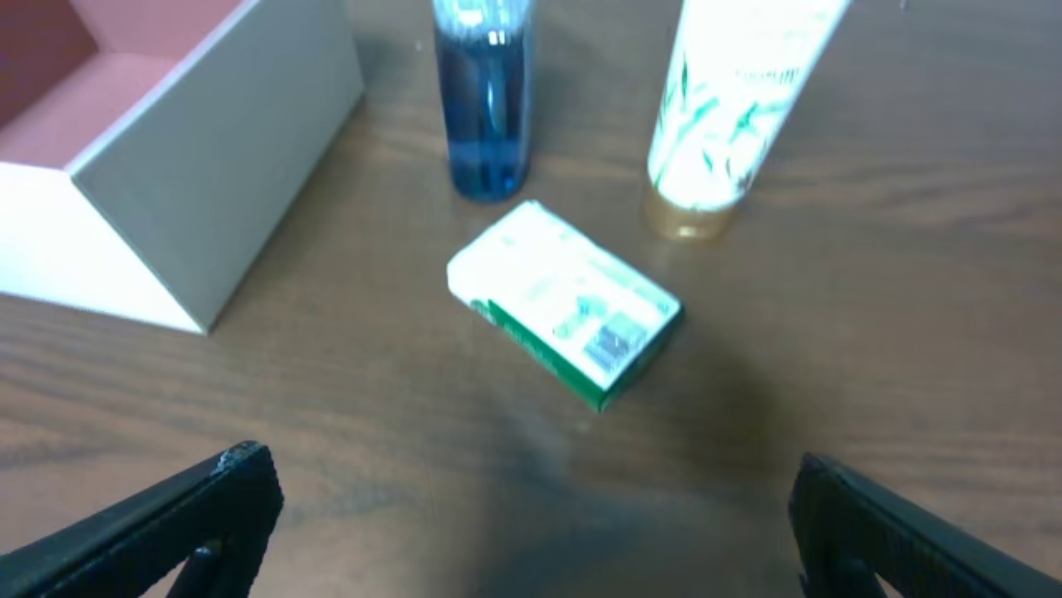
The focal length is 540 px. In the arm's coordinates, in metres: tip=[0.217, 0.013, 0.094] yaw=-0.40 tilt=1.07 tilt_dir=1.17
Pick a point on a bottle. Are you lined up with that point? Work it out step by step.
Bottle: pixel (750, 42)
Where the gripper would land if it went straight down: (526, 593)
Gap right in the image ≈ 0.078 m
Gap up in the image ≈ 0.155 m
Image right, in the arm's axes = (cos(yaw), sin(yaw)) = (cos(-0.40), sin(-0.40)) = (0.921, -0.389)
Image up, in the arm's axes = (-sin(yaw), cos(yaw)) = (0.389, 0.921)
Move = gap right * image right + gap up * image up = 0.078 * (0.921, -0.389) + 0.155 * (0.389, 0.921) = (0.132, 0.112) m
New position = tip + move = (0.217, 0.013) + (0.132, 0.112) = (0.349, 0.125) m
Distance to move = sqrt(0.132^2 + 0.112^2) = 0.173 m
Lined up (within 0.02 m)? 0.173 >= 0.02, so no
